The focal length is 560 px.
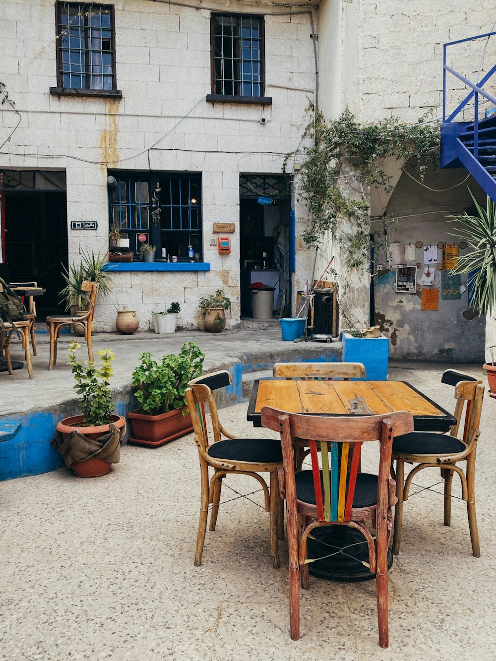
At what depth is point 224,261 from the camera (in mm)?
8977

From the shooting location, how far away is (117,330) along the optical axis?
8.51 meters

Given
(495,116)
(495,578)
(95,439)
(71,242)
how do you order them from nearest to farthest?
(495,578) → (95,439) → (495,116) → (71,242)

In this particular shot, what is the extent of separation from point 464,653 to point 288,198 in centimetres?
865

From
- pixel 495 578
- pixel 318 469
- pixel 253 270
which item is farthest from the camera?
pixel 253 270

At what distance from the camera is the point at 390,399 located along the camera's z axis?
2762 millimetres

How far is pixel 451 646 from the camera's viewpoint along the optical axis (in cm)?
202

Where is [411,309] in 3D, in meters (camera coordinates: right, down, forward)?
(2.66, -0.35, 9.16)

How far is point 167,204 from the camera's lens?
29.4ft

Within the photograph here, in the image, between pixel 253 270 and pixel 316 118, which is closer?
pixel 316 118

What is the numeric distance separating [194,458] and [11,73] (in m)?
6.83

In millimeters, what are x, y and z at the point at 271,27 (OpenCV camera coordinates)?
(371, -4769, 8883)

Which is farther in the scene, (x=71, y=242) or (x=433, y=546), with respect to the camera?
(x=71, y=242)

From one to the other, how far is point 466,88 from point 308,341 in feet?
12.7

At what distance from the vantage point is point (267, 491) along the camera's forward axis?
2762mm

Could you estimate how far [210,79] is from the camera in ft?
28.9

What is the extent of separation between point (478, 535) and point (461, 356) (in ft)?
22.4

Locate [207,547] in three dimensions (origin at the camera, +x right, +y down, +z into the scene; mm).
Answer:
(-205, 1085, 2826)

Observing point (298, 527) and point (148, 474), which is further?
point (148, 474)

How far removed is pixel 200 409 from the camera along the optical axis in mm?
2723

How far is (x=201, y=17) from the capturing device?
343 inches

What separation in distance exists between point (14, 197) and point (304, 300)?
663 cm

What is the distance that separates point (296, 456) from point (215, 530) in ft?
1.96
